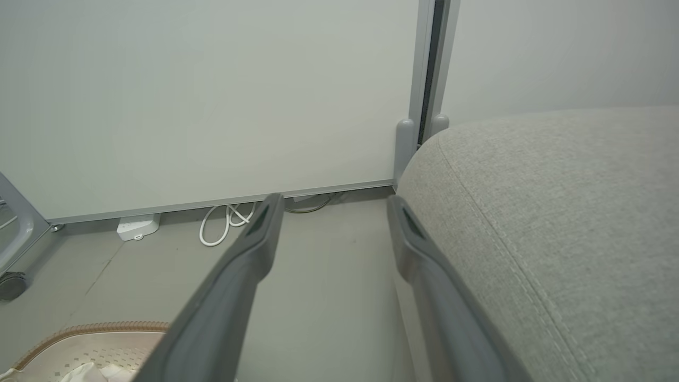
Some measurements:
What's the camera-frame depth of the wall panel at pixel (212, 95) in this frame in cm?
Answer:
The distance from the camera to the wall panel at pixel (212, 95) is 50 centimetres.
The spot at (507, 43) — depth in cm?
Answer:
The distance between the lens and the spot at (507, 43) is 49 centimetres.
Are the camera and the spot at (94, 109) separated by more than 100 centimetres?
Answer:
No.
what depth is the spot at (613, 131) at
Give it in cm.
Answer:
The scene depth at the spot at (613, 131) is 23 centimetres.
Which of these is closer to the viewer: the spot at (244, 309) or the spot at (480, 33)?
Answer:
Looking at the spot at (244, 309) and the spot at (480, 33), what sits nearer the lens is the spot at (244, 309).
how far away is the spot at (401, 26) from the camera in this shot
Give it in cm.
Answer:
From the lens, the spot at (401, 26) is about 46 centimetres away.
